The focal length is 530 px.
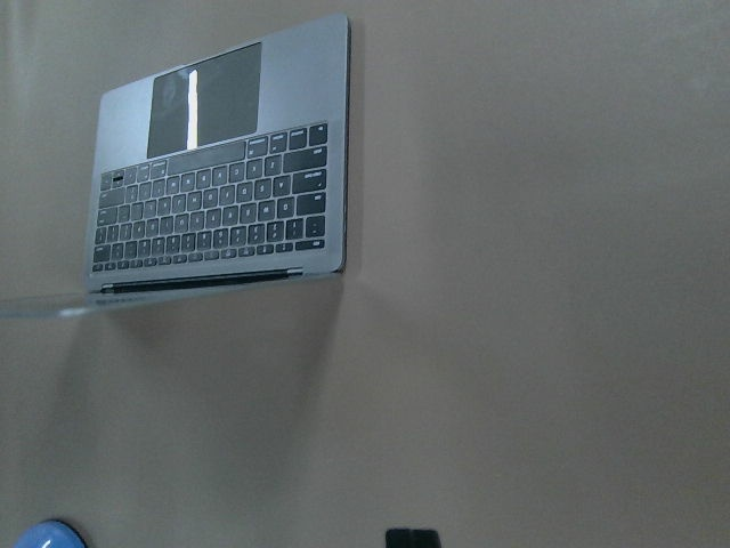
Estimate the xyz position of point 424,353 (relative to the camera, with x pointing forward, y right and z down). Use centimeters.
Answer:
(35.1, 3.9, 5.4)

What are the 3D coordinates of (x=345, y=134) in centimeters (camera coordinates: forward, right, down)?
(39.9, -1.6, -10.4)

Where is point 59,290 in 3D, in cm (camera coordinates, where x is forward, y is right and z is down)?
(55.7, -32.4, 1.9)

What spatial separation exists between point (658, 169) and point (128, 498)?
0.483m

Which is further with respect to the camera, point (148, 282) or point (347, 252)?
point (148, 282)

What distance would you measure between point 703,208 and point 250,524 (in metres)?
0.369

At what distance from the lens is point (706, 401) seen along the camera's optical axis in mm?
273

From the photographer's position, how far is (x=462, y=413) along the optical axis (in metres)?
0.333

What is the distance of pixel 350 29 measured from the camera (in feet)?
1.380

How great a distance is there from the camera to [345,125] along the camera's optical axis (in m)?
0.400

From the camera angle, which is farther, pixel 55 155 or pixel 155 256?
pixel 55 155

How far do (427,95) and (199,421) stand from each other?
1.034ft

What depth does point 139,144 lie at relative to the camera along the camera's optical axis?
51.4 cm

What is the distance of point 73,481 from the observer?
50.1 cm

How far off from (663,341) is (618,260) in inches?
1.97

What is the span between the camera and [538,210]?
329 mm

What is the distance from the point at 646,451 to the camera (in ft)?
0.927

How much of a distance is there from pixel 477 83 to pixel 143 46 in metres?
0.377

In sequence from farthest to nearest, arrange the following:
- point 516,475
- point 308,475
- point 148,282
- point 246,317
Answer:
1. point 148,282
2. point 246,317
3. point 308,475
4. point 516,475

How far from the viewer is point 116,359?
497 millimetres

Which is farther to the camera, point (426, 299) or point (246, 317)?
point (246, 317)

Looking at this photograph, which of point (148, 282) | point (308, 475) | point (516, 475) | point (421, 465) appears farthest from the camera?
point (148, 282)

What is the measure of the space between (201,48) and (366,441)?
393 mm
